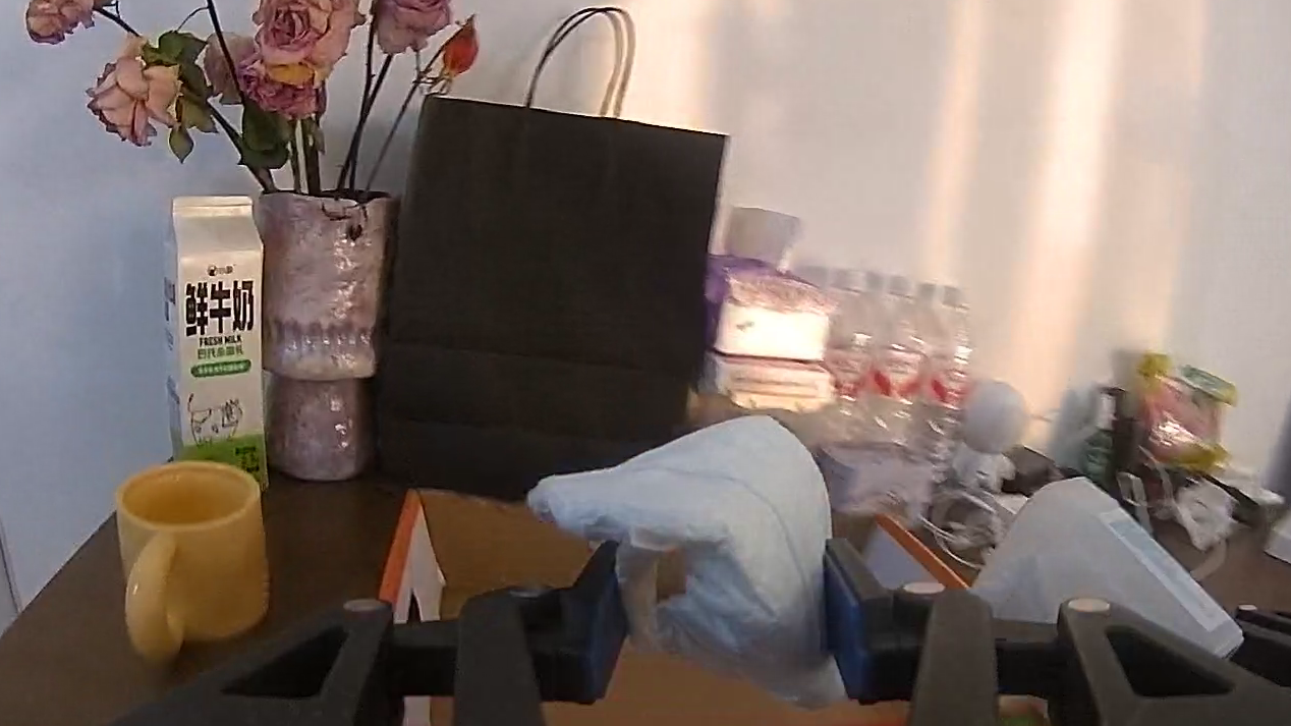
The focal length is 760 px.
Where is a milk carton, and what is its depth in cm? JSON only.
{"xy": [216, 254], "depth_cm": 47.0}
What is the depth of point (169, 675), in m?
0.306
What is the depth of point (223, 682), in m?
0.068
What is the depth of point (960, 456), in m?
0.823
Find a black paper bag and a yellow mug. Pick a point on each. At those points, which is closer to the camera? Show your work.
Black paper bag: at (544, 341), depth ≈ 60.6 cm
Yellow mug: at (187, 571), depth ≈ 32.7 cm
Depths: 32.7 < 60.6
Closer to the camera: yellow mug
